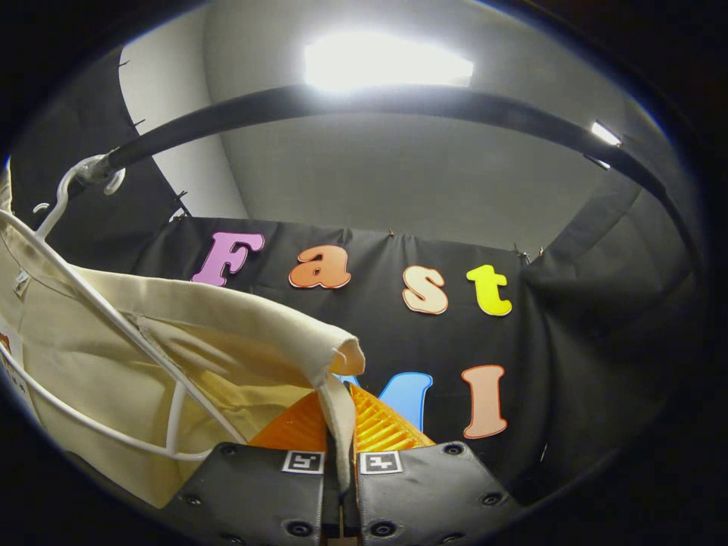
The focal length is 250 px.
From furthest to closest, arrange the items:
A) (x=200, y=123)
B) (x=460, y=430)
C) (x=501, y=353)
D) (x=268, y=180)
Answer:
(x=268, y=180)
(x=501, y=353)
(x=460, y=430)
(x=200, y=123)

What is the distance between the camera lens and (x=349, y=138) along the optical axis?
1.603 m

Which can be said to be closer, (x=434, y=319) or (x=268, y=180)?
(x=434, y=319)

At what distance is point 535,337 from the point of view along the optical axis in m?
0.687

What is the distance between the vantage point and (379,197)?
6.911ft

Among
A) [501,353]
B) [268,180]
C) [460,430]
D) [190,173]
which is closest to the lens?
[460,430]

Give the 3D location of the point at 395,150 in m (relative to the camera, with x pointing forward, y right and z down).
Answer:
(1.657, 0.265, -1.077)

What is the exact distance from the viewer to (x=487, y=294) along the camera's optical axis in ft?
2.771

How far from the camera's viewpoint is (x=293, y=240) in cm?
98.1

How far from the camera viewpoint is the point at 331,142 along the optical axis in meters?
1.654

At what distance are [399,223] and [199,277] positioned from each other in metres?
1.943

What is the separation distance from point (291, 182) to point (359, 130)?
0.867m

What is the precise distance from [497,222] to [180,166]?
9.408 feet

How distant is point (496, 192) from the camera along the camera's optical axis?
1.816 m

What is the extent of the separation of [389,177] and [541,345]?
1.773m

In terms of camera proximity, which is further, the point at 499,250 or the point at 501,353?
the point at 499,250

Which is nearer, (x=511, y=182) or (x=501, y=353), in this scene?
(x=501, y=353)

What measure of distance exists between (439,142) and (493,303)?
1.434 meters

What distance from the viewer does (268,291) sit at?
31.08 inches

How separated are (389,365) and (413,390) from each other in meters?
0.107

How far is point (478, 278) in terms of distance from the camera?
0.900 metres

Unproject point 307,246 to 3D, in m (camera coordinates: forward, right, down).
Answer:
(0.962, -0.229, -0.126)

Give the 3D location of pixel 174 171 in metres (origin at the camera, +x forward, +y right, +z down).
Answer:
(1.251, -1.401, -0.900)
